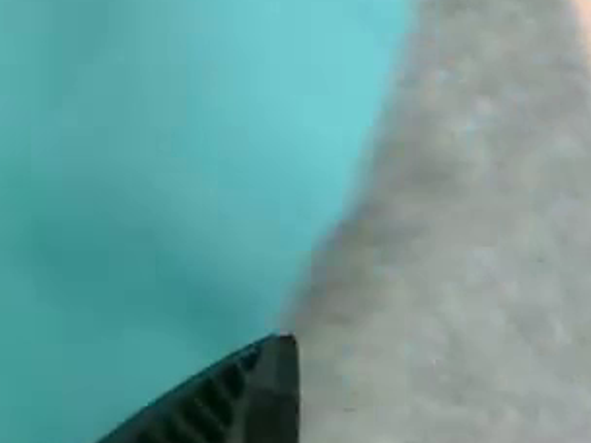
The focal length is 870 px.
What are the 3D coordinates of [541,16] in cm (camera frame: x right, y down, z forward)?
(7.0, -5.9, 24.6)

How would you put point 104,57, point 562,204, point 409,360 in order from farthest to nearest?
point 562,204
point 409,360
point 104,57

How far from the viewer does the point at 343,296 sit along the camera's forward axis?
19.2 cm

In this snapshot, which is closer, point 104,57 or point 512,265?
point 104,57

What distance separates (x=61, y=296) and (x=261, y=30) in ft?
0.210

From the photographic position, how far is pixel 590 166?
24.8 centimetres

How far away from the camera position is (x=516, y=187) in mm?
228

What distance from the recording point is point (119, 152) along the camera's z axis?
5.69 inches

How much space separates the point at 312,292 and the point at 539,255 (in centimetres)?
7.5

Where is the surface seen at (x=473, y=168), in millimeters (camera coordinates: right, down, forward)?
(45, -14, 221)

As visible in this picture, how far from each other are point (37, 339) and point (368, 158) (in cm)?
9.4

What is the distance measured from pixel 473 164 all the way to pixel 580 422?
2.93 inches

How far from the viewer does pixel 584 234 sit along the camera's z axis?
241 mm

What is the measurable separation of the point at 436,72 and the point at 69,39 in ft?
0.342

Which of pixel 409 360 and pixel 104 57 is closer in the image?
pixel 104 57

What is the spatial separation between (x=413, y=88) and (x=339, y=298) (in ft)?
0.189

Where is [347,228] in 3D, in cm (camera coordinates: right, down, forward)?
(1.2, 0.2, 19.6)

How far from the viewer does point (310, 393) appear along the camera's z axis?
0.601 ft

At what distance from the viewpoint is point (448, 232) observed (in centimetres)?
21.2

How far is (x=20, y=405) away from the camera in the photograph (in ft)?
0.422

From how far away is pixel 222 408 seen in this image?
0.115 metres

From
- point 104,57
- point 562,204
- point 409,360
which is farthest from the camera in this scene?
point 562,204
